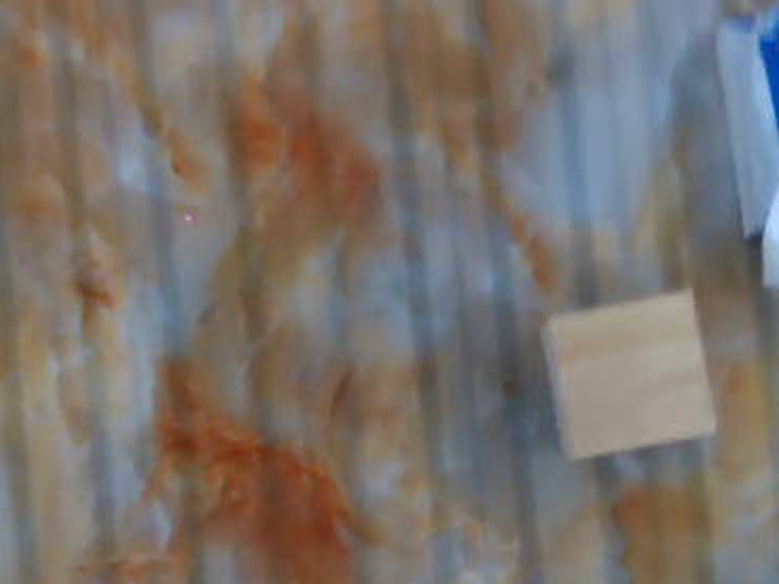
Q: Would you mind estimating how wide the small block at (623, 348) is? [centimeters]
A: Close to 6.1 centimeters.
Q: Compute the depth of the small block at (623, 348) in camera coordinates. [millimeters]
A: Its depth is about 394 millimeters.
